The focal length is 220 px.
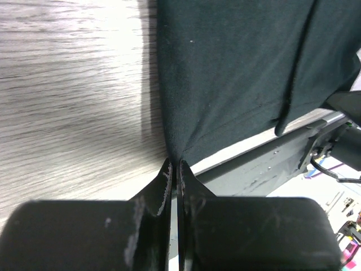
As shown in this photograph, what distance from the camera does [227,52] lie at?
13.5 centimetres

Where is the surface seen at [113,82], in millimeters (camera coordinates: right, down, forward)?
(-32, -26, 104)

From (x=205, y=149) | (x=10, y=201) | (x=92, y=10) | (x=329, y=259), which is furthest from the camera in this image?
(x=205, y=149)

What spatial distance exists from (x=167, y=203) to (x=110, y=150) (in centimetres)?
6.3

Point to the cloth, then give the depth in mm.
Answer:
[237,68], 147 mm

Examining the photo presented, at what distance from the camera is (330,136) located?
0.37m

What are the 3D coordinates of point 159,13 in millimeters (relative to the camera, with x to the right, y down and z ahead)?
(-10, -55, 97)

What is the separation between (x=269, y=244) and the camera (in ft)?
0.10

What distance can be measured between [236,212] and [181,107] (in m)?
0.10

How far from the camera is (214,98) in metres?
0.15

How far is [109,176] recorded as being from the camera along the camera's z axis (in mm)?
133

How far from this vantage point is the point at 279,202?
34 mm

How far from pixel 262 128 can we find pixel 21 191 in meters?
0.19

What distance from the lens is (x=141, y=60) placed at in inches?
4.18

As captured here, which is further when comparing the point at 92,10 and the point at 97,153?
the point at 97,153

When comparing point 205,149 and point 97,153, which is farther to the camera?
point 205,149

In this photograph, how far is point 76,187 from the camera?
12.3 cm

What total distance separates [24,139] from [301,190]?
516mm
